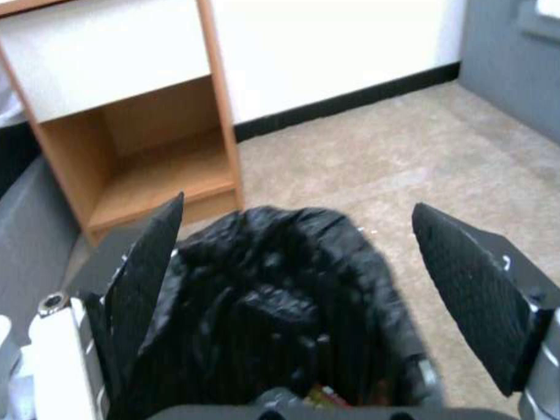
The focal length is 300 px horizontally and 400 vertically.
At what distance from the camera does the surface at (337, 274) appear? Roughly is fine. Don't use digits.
twenty-seven centimetres
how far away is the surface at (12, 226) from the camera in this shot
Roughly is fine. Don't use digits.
fifty-eight centimetres
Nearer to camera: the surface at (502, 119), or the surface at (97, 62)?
the surface at (97, 62)
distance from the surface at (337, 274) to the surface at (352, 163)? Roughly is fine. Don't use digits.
sixty-four centimetres
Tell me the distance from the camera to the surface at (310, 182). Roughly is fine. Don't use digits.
eighty-four centimetres
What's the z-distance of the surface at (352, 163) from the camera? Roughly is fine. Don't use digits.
eighty-seven centimetres
